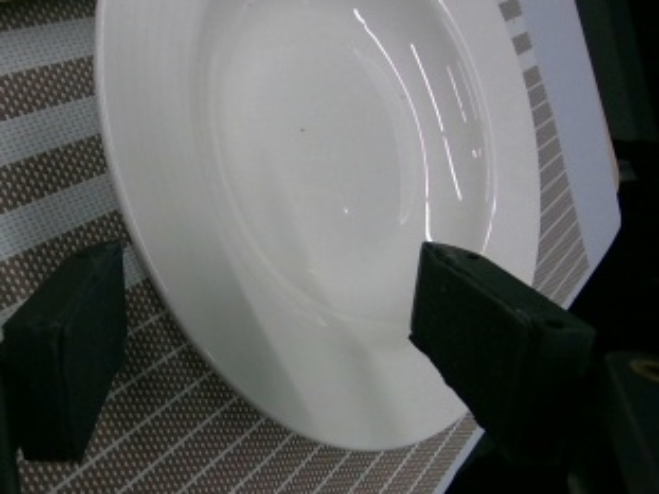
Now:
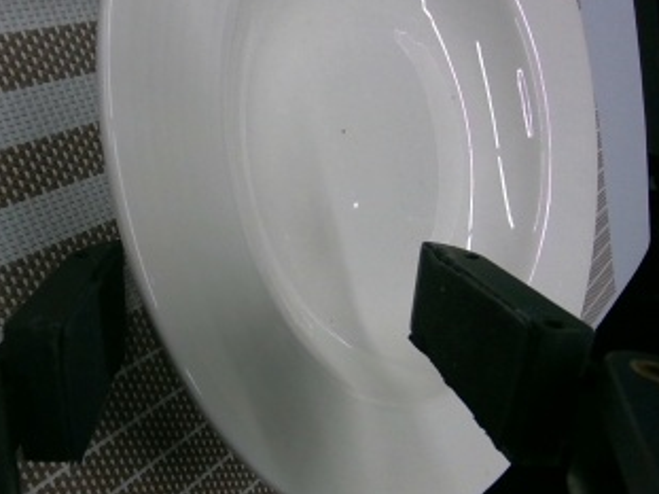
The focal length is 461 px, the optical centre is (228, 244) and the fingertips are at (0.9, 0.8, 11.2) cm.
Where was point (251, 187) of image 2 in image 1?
[226, 179]
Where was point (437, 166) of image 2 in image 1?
[392, 155]
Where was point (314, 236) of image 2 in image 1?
[285, 218]
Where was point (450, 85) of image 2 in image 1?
[396, 86]
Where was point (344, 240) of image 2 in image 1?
[312, 221]
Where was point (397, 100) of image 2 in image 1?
[348, 100]
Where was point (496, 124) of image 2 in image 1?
[440, 115]
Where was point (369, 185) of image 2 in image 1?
[331, 174]
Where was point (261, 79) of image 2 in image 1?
[229, 91]
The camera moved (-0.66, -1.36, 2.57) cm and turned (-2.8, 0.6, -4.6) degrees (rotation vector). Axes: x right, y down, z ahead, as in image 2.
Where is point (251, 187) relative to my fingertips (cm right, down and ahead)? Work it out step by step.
Match in image 1: (226, 179)
Lens distortion: small
Corrected for the turn = (226, 179) rotated by (2.8, -0.6, 4.6) degrees = (227, 156)
Disparity in y = 156 - 187 = -31 px
Pixels from centre = 156 - 244 = -88 px
Depth = (focal length * move down - pixels from centre * move ahead) / disparity = (461 * (-1.36) - (-88) * 2.57) / (-31) = (-626.96 - (-226.16)) / (-31) = -400.8 / (-31) = 12.9 cm
Right of the camera = (x - centre x) * depth / focal length = (251 - 228) * 12.9 / 461 = 0.6 cm
Down from the camera = (y - centre y) * depth / focal length = (187 - 244) * 12.9 / 461 = -1.6 cm
Offset = (right, down, depth) - fingertips = (0.6, -1.6, 12.9) - (0.9, 0.8, 11.2) = (-0.3, -2.4, 1.7) cm
Would the fingertips close on that exact spot? no
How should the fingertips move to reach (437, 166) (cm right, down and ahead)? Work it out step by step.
Match in image 1: (392, 155)
Lens distortion: small
Corrected for the turn = (392, 155) rotated by (2.8, -0.6, 4.6) degrees = (396, 145)
Disparity in x = 396 - 437 = -41 px
Pixels from centre = 396 - 228 = 168 px
Depth = (focal length * move right - pixels from centre * move ahead) / disparity = (461 * (-0.66) - 168 * 2.57) / (-41) = (-304.26 - 431.76) / (-41) = -736.02 / (-41) = 18.0 cm
Right of the camera = (x - centre x) * depth / focal length = (437 - 228) * 18.0 / 461 = 8.2 cm
Down from the camera = (y - centre y) * depth / focal length = (166 - 244) * 18.0 / 461 = -3.0 cm
Offset = (right, down, depth) - fingertips = (8.2, -3.0, 18.0) - (0.9, 0.8, 11.2) = (7.3, -3.8, 6.8) cm
Would the fingertips close on that exact spot? no
